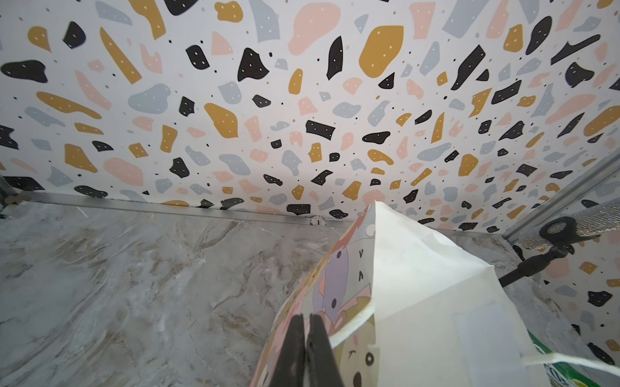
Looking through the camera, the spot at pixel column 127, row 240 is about 38.1 centimeters away.
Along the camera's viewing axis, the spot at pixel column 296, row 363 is 6.8 centimeters out.
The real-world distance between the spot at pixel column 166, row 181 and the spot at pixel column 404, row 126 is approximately 45.5 centimeters.
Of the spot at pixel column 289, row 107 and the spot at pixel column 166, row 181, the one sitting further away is the spot at pixel column 166, row 181.
